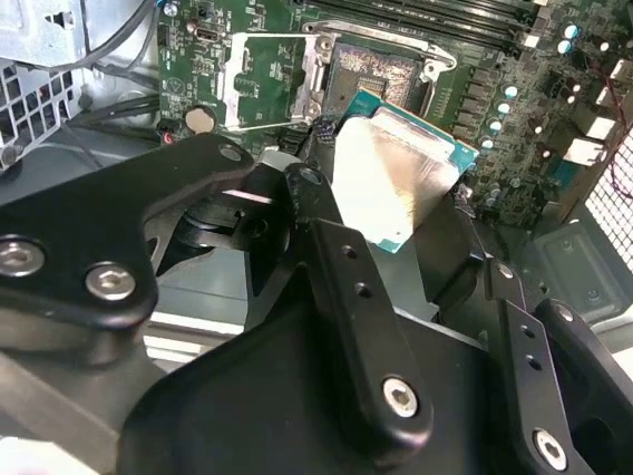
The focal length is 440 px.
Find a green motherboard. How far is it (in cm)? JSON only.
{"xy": [471, 34], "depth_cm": 27.9}
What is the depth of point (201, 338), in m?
0.228
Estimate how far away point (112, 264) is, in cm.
6.3
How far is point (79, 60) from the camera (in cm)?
22.5
